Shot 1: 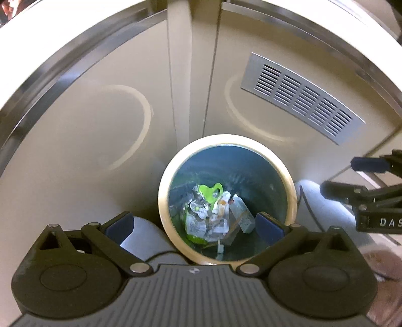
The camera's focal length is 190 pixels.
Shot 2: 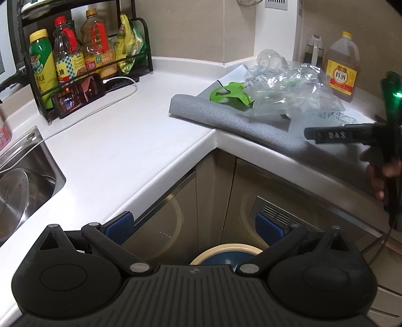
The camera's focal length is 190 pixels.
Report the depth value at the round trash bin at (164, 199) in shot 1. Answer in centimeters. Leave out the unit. 36.2
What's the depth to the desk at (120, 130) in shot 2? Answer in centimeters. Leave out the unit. 33.5
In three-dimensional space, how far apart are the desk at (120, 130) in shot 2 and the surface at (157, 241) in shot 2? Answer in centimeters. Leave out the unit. 22.3
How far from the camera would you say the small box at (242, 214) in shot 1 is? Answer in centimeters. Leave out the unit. 54.6
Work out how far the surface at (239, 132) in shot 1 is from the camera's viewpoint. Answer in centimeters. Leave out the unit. 44.6
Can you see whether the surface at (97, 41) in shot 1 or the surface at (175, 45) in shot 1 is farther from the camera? surface at (175, 45) in shot 1
